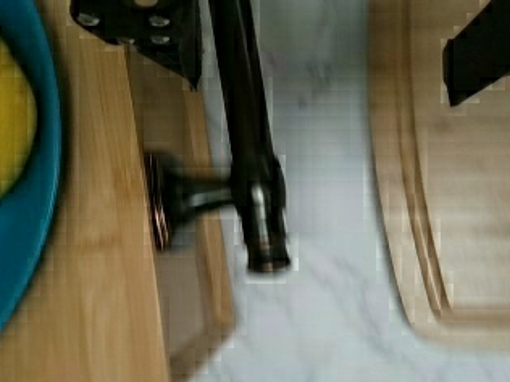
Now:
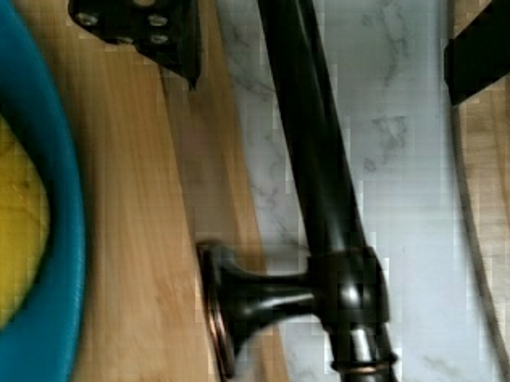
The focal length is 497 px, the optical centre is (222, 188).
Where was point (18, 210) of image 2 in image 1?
[15, 107]
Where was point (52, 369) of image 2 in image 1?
[38, 221]
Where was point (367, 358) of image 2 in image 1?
[265, 233]
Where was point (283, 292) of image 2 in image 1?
[209, 188]
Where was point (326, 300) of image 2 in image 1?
[239, 192]
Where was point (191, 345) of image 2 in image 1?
[135, 213]
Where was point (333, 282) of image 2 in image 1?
[244, 179]
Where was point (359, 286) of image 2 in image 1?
[264, 184]
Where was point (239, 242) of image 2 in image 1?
[192, 164]
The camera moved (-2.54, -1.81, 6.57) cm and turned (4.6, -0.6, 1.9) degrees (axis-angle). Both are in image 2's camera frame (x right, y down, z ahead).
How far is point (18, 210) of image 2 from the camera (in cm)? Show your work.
In image 1: (15, 107)
Lens distortion: small
Corrected for the turn = (15, 107) rotated by (-4.6, 0.6, -1.9) degrees = (21, 154)
Parallax in y = 154 - 210 = -56 px
Pixels from centre = 154 - 188 = -34 px
Depth = (focal length * move down - pixels from centre * move ahead) / parallax = (497 * (-1.81) - (-34) * 6.57) / (-56) = (-899.57 - (-223.38)) / (-56) = -676.19 / (-56) = 12.1 cm
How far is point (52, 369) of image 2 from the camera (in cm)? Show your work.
In image 1: (38, 221)
Lens distortion: small
Corrected for the turn = (38, 221) rotated by (-4.6, 0.6, -1.9) degrees = (44, 267)
Parallax in y = 267 - 369 = -102 px
Pixels from centre = 267 - 188 = 79 px
Depth = (focal length * move down - pixels from centre * move ahead) / parallax = (497 * (-1.81) - 79 * 6.57) / (-102) = (-899.57 - 519.03) / (-102) = -1418.6 / (-102) = 13.9 cm
